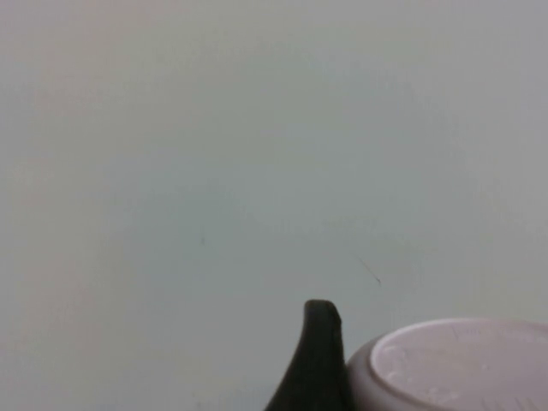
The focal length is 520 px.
How far from the camera would you say point (35, 242) is?
51.6 cm
How far from the camera would you say point (308, 239) is?
59.8 cm
How far from the camera would you say point (164, 106) is?
51.1 cm
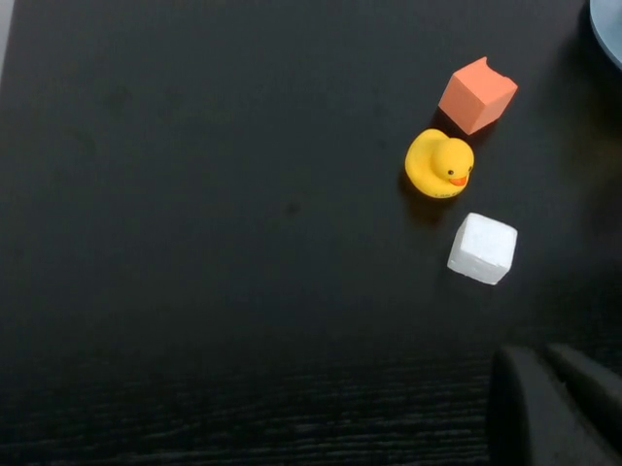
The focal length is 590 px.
How far from the camera would you say point (344, 35) is?
54.7 cm
How far from the camera would you say point (62, 173) is?
43.1 cm
How far from the camera would you say point (602, 281) is?
44.4 cm
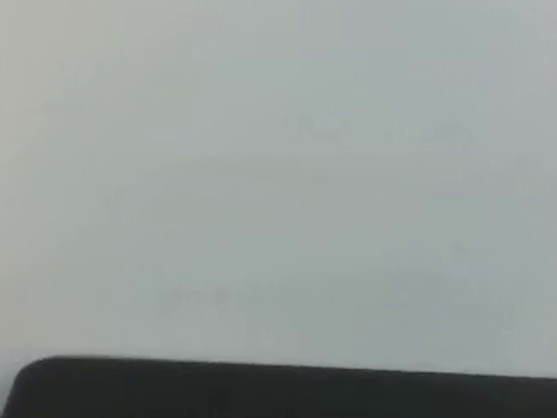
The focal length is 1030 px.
How far from the camera would you say point (209, 143) is?
66.7 cm
How far from the camera would you say point (344, 361) is?
73.6 cm
How far from the camera would you say point (90, 239) is?
69.8 cm
